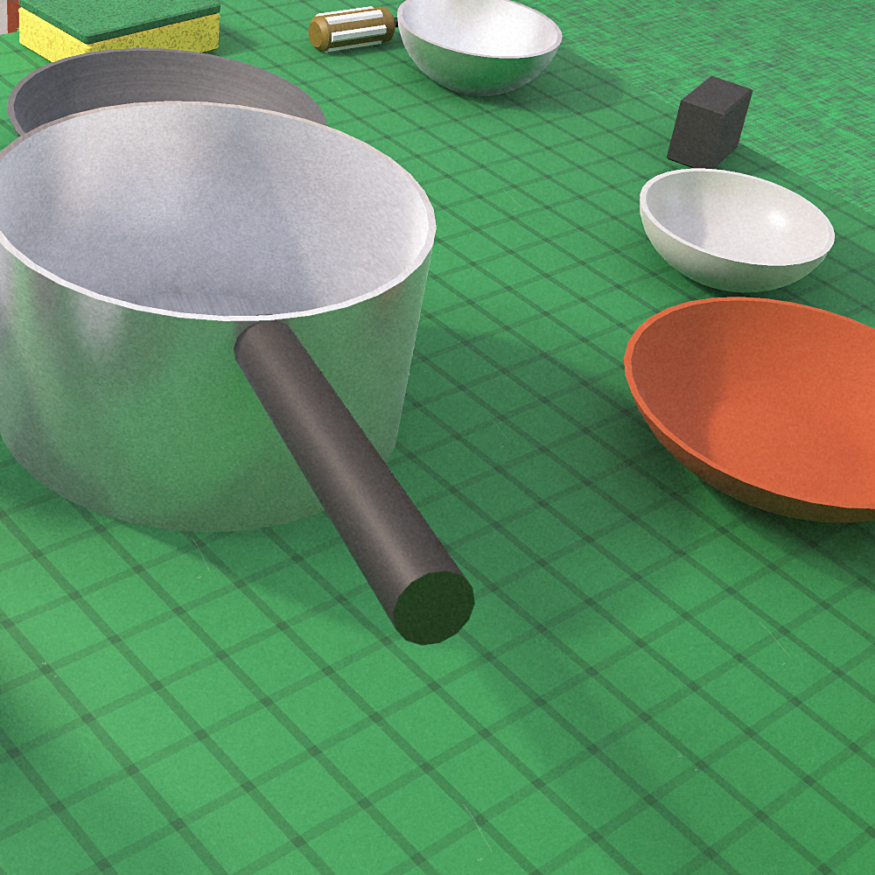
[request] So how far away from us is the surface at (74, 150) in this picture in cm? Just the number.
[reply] 62.7
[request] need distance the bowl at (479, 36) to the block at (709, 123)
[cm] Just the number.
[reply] 17.7
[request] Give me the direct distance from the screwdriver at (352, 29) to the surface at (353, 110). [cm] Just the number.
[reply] 8.3
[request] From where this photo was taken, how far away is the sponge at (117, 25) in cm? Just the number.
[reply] 86.1
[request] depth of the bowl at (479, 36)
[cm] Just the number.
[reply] 96.4
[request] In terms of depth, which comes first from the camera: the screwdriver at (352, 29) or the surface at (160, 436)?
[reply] surface at (160, 436)
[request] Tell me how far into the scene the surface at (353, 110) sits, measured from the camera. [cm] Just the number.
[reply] 88.4
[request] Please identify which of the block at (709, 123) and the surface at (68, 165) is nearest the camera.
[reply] surface at (68, 165)
